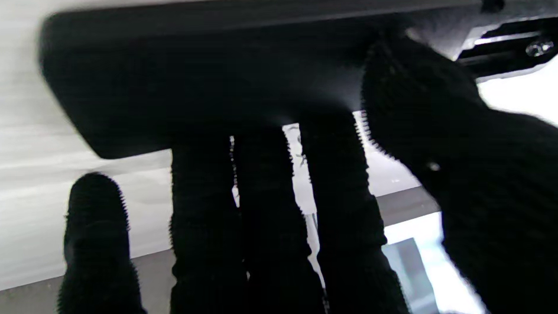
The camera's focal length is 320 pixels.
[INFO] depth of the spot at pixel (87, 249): 9.7 cm.
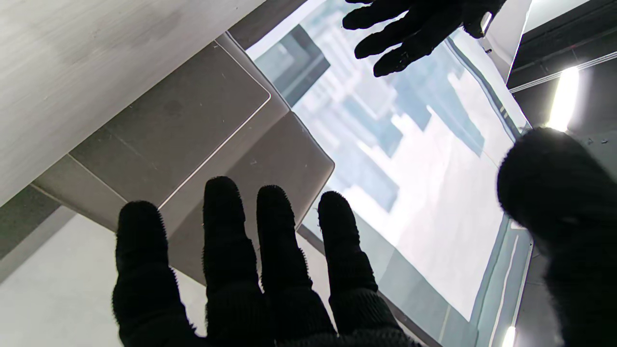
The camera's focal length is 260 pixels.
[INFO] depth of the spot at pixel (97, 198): 39.6 cm.
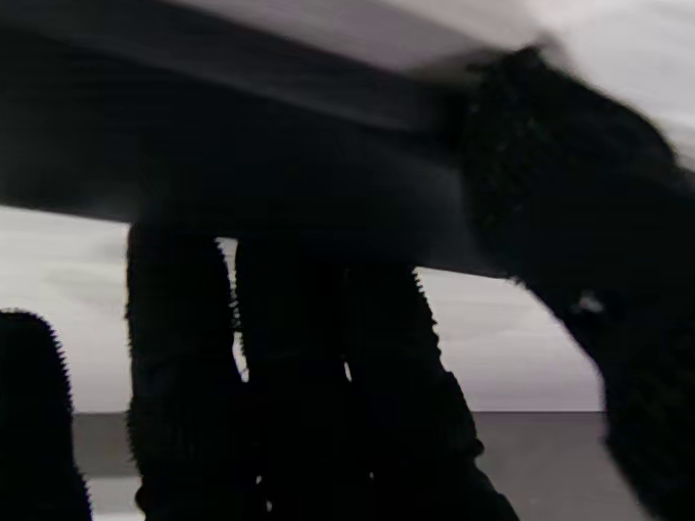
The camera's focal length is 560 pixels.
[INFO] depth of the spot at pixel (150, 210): 8.8 cm.
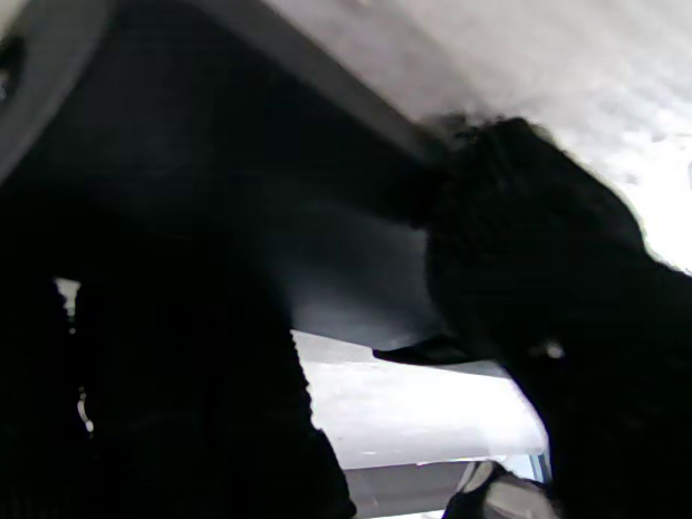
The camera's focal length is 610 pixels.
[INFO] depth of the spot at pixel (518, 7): 6.9 cm.
